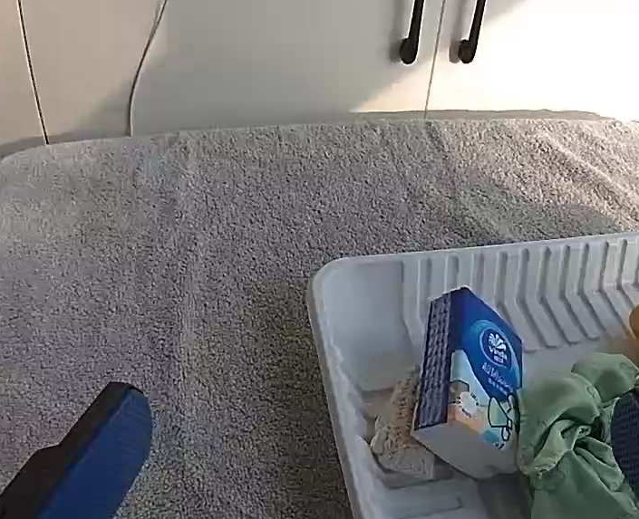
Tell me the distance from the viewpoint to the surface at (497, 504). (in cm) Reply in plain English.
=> The distance from the camera to the surface at (497, 504) is 22.5 cm.
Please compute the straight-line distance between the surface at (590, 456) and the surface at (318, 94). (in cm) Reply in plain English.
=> The surface at (318, 94) lies at a distance from the surface at (590, 456) of about 41.1 cm.
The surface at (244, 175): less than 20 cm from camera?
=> no
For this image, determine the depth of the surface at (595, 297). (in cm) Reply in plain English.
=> Relative to the camera, the surface at (595, 297) sits at a depth of 31.8 cm.
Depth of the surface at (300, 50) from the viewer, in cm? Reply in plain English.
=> The range from the camera to the surface at (300, 50) is 48.4 cm.
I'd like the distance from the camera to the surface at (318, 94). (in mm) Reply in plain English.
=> The depth of the surface at (318, 94) is 518 mm.
